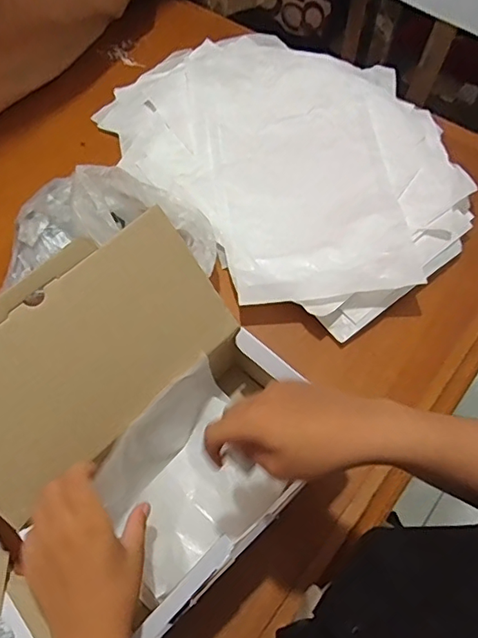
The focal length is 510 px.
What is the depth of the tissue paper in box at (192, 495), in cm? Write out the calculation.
Endpoints: (147, 592), (286, 485)
Real size ≈ 17.3 cm
Size in pixels = √((286 − 147)² + (592 − 485)²) = 175 px
Depth = focal length × real size ÷ size in pixels = 510 × 17.3 ÷ 175 = 50.4 cm
